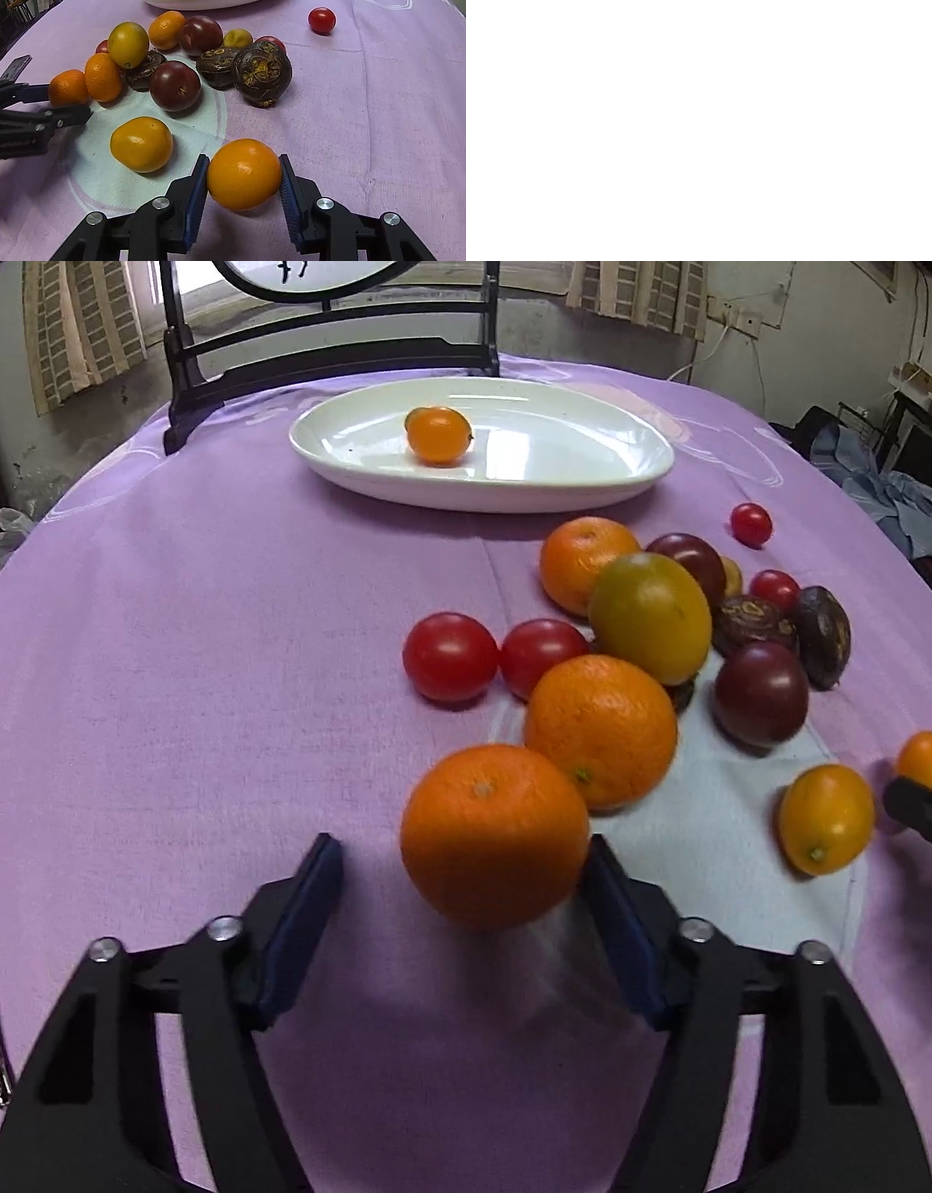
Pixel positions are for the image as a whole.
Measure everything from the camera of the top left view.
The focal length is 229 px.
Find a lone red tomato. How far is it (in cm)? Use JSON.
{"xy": [322, 21], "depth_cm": 22.1}
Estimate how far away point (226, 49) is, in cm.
19.0
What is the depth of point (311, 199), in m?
0.079
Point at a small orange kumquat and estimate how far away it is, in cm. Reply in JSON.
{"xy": [244, 173], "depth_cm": 9.5}
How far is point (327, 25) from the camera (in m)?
0.221
